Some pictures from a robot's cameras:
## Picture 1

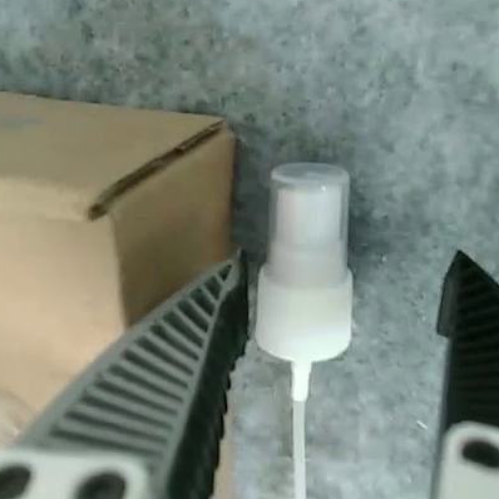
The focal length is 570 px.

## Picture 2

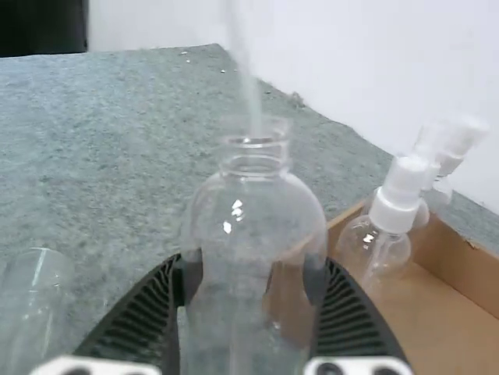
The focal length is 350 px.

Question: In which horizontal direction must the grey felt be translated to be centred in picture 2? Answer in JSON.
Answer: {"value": "right"}

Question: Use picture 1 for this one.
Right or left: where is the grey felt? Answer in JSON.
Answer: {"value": "right"}

